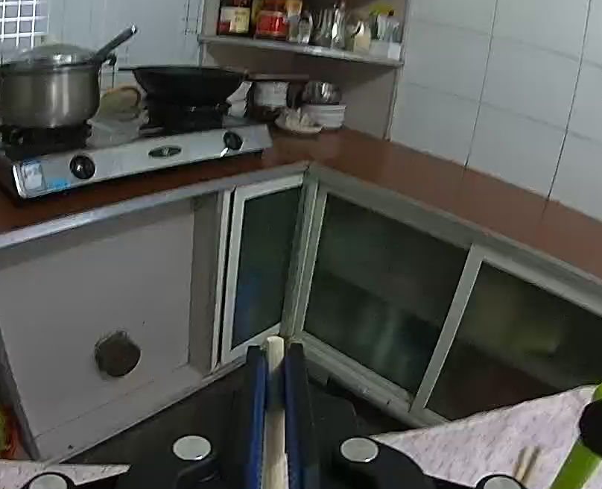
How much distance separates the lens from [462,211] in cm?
111.3

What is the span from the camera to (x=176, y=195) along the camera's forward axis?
96.2cm

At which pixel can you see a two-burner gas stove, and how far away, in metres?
[131, 156], 0.923 metres

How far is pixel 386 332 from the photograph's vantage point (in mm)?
1351

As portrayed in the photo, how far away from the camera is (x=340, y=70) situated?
1776mm

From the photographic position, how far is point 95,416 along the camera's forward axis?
109.5 cm

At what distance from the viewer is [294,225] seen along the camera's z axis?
4.582ft

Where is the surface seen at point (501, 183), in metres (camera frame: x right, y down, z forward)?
(0.696, -0.209, 1.476)

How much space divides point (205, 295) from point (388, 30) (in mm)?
1136

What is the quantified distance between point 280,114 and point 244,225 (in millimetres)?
664

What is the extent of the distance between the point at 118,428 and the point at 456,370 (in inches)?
37.21

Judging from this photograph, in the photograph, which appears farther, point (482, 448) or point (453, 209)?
point (453, 209)

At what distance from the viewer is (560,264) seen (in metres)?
0.919

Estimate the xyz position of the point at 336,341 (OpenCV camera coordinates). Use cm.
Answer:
(11.8, 31.8, 148.8)

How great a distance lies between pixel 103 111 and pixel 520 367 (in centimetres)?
134.6

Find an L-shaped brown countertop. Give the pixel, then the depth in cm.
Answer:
[460, 189], 129.6 cm

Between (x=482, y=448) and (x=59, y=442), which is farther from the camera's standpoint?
(x=59, y=442)

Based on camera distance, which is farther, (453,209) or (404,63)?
(404,63)

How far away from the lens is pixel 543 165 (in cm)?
140.9
